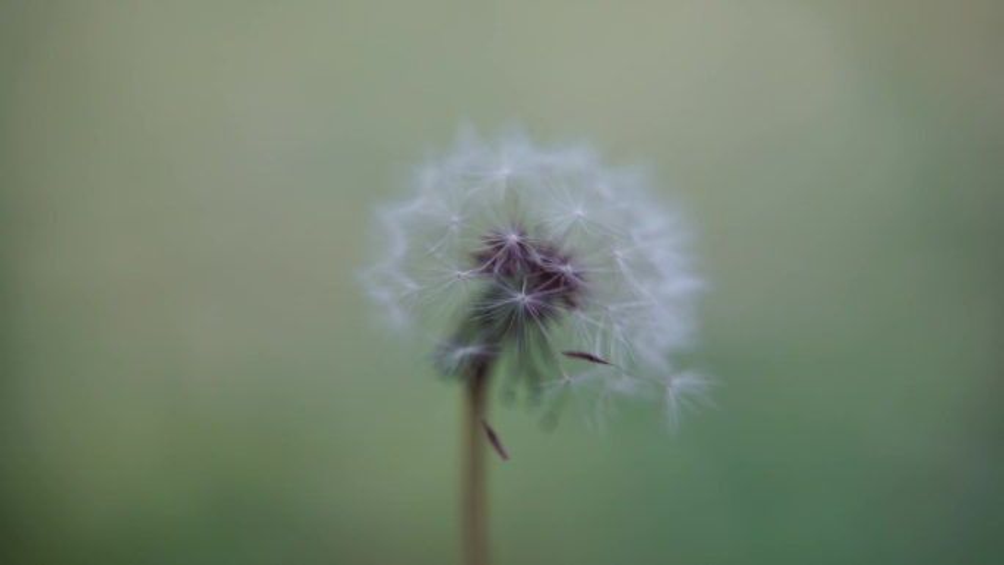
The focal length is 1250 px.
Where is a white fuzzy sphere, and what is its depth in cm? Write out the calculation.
Position in the image: (543, 273)
Opposite edges: (385, 209), (690, 332)
Apparent size = sqrt((690 - 385)^2 + (332 - 209)^2) = 329 px
True size: about 3.9 cm
Depth = focal length * true size / apparent size = 1250 * 3.9 / 329 = 14.8 cm
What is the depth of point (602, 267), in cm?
14.6
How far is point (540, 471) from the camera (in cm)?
15.4
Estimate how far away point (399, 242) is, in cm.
15.1
